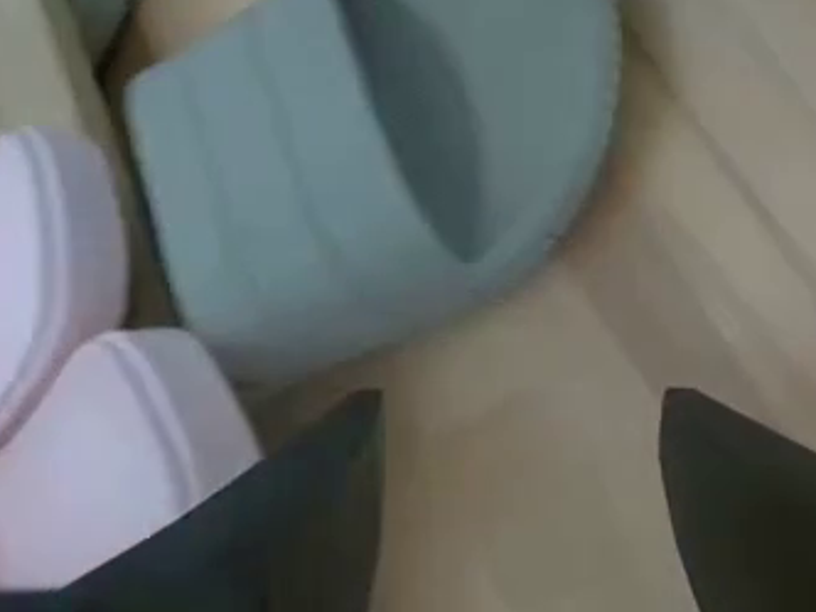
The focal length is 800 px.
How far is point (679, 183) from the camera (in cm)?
20.5
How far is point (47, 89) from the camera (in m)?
0.298
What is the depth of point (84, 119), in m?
0.286
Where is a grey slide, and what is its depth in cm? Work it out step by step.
Pixel: (374, 126)
Endpoints: (160, 243), (618, 33)
Span in the image = sqrt((618 - 160)^2 + (243 - 33)^2) = 504 px
Actual span ≈ 13.3 cm
Depth = focal length * actual span / span in the image = 800 * 13.3 / 504 = 21.1 cm
